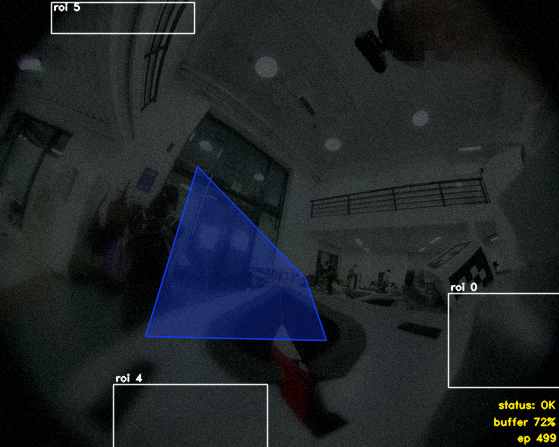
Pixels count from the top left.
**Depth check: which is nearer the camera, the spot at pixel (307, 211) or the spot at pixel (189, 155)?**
Checking the spot at pixel (307, 211) against the spot at pixel (189, 155), the one with less depth is the spot at pixel (189, 155).

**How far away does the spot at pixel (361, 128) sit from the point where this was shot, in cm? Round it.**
The camera's distance to the spot at pixel (361, 128) comes out to 330 cm.

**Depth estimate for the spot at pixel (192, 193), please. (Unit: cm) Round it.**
The scene depth at the spot at pixel (192, 193) is 266 cm.

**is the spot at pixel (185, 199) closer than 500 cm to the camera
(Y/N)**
Y

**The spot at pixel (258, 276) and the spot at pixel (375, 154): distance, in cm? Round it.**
Between the spot at pixel (258, 276) and the spot at pixel (375, 154), the distance is 579 cm.

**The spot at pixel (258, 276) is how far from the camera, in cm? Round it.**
The image puts the spot at pixel (258, 276) at a depth of 345 cm.

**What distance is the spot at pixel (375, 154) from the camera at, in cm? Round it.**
The camera's distance to the spot at pixel (375, 154) comes out to 391 cm.

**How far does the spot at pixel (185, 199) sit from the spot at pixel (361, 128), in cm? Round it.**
A straight line from the spot at pixel (361, 128) to the spot at pixel (185, 199) would be 537 cm long.

